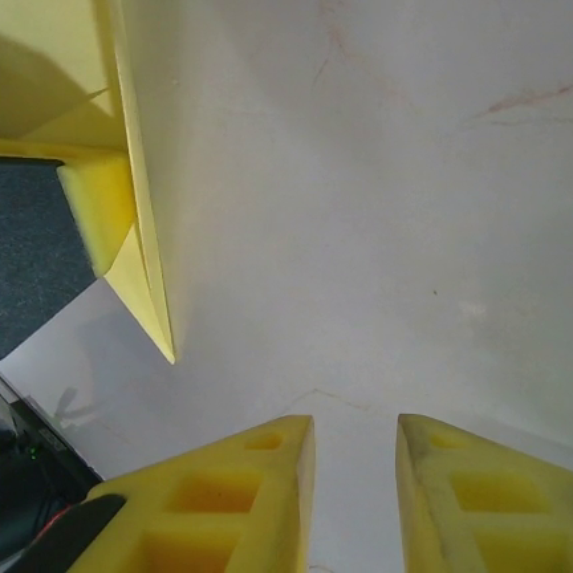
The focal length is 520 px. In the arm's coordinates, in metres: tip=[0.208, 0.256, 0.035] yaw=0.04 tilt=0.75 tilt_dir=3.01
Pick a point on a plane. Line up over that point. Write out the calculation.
Plane: at (126, 135)
Spot straight below the gripper: (437, 381)
Gap right in the picture ≈ -0.119 m
Gap up in the picture ≈ 0.042 m
Picture right, in the arm's axes = (cos(yaw), sin(yaw)) = (cos(0.04), sin(0.04)) = (0.999, 0.040)
Picture up, in the arm's axes = (-sin(yaw), cos(yaw)) = (-0.040, 0.999)
Move = gap right * picture right + gap up * picture up = -0.119 * (0.999, 0.040) + 0.042 * (-0.040, 0.999) = (-0.121, 0.037) m
New position = tip + move = (0.208, 0.256) + (-0.121, 0.037) = (0.087, 0.293) m
Distance to move = sqrt((-0.121)^2 + 0.037^2) = 0.127 m
Lined up before moving (within 0.02 m)? 0.127 >= 0.02, so no
